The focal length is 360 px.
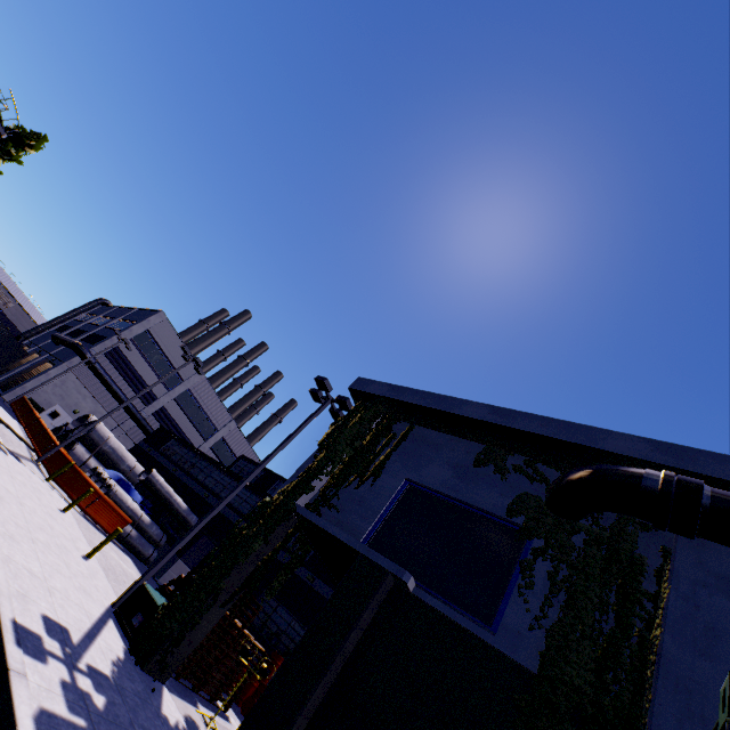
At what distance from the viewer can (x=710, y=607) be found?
259 inches

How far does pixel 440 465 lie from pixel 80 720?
932 centimetres

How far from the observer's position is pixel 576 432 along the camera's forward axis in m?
9.74

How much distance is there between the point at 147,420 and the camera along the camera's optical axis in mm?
40062

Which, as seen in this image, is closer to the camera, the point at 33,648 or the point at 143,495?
the point at 33,648

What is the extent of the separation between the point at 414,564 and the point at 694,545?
19.6 feet

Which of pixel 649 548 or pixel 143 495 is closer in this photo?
pixel 649 548

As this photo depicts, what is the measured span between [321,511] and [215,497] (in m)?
18.9

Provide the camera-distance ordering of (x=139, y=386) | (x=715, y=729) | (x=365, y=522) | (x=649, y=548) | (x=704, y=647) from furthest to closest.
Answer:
(x=139, y=386) > (x=365, y=522) > (x=649, y=548) > (x=704, y=647) > (x=715, y=729)

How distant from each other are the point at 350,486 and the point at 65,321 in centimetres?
5871

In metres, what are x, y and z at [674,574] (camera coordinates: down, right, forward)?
(4.09, 6.05, 7.12)

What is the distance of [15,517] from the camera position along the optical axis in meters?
9.88

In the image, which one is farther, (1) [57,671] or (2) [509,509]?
(2) [509,509]

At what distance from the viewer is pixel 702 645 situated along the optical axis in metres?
6.21

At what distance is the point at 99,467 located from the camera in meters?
24.5

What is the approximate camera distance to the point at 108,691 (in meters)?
6.67

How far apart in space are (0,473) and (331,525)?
439 inches

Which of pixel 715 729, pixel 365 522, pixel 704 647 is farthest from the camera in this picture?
pixel 365 522

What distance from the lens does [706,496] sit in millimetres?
6922

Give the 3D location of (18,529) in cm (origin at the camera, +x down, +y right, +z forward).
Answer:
(422, -887, 935)

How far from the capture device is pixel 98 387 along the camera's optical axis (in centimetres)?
3631

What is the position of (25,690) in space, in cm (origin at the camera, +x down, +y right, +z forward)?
(431, -449, 483)

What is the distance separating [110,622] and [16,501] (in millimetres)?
4936
